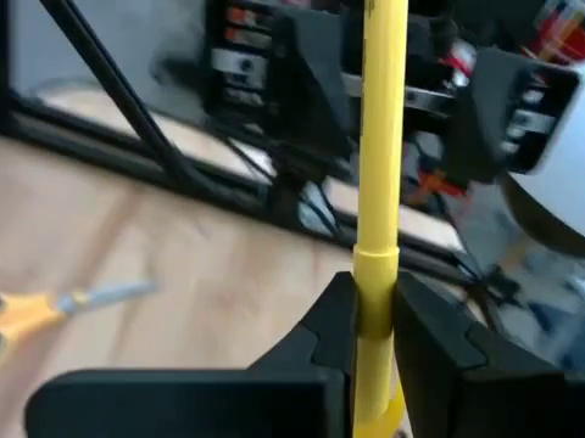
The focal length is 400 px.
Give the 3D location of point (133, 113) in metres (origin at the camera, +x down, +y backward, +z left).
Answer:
(-0.122, -0.475, 0.182)

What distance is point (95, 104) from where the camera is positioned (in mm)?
601

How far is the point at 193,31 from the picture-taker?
2.619 metres

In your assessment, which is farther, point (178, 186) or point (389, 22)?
point (178, 186)

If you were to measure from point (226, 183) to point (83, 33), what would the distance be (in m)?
0.235

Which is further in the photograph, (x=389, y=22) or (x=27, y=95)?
(x=27, y=95)

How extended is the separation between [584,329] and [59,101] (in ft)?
5.337

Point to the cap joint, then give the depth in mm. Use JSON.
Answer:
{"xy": [378, 282], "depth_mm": 92}

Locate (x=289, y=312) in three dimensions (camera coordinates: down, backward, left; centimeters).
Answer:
(11.0, -46.4, 0.2)

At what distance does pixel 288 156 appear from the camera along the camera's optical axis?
0.521m

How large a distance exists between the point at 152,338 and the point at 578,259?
42.1 centimetres

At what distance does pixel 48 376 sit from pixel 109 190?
0.238 m

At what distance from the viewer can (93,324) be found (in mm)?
372

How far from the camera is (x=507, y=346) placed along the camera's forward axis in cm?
6.1

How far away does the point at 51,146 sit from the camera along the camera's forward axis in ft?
1.664

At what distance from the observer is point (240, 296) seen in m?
0.456

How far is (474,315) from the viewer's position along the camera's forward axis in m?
0.574

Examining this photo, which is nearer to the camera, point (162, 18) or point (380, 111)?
point (380, 111)
